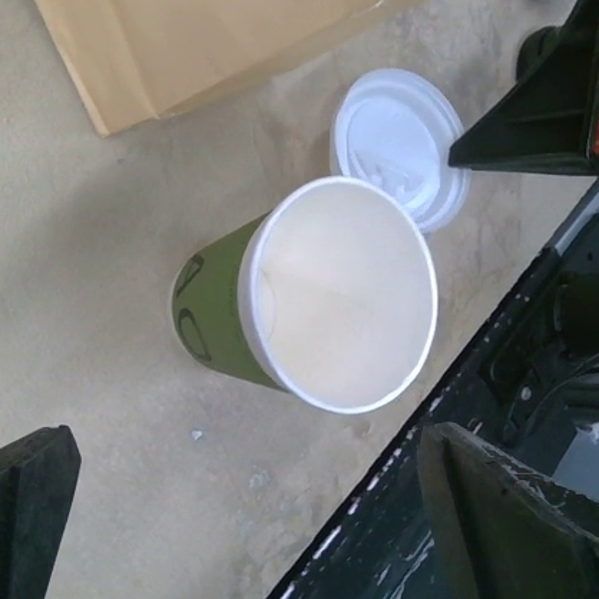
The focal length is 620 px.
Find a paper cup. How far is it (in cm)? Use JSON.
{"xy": [304, 298], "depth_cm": 31.4}
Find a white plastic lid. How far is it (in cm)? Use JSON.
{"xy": [396, 128], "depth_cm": 35.3}
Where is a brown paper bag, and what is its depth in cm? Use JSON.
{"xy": [164, 45], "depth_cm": 21.8}
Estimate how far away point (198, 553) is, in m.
0.314
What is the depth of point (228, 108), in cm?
32.7
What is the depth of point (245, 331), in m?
0.217
